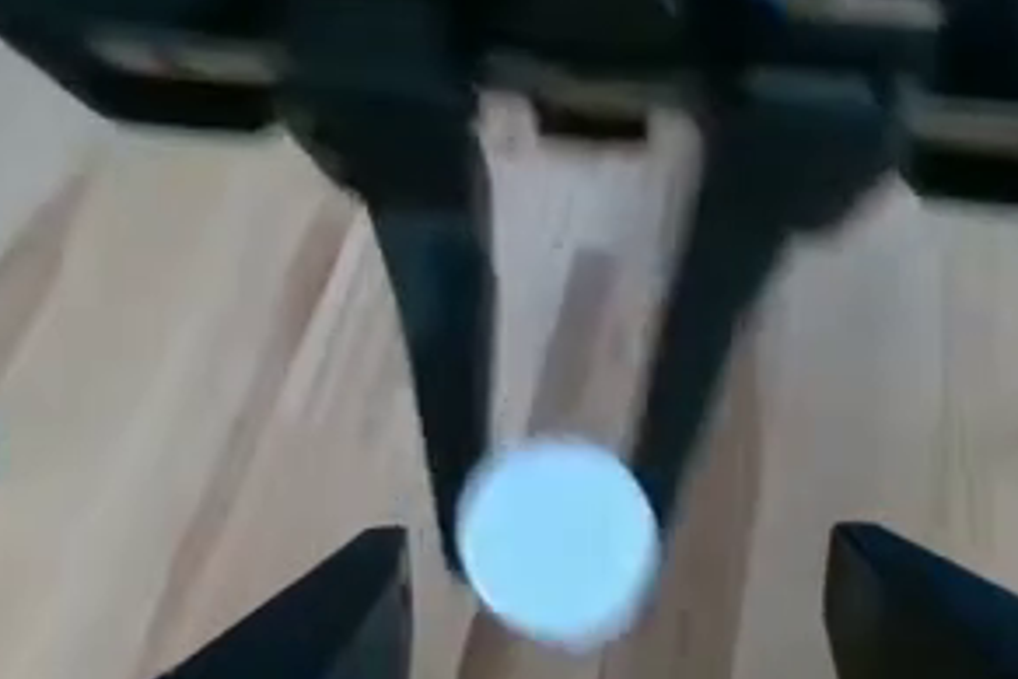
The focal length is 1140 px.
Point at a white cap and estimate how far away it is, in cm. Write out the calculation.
Location: (557, 533)
Endpoints: (513, 628), (602, 450)
Apparent size = √((602 - 513)² + (628 - 450)²) = 199 px
True size ≈ 2.5 cm
Depth = focal length · true size / apparent size = 1140 · 2.5 / 199 = 14.3 cm
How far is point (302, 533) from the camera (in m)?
0.381
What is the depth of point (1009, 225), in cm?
50.3
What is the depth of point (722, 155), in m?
0.163
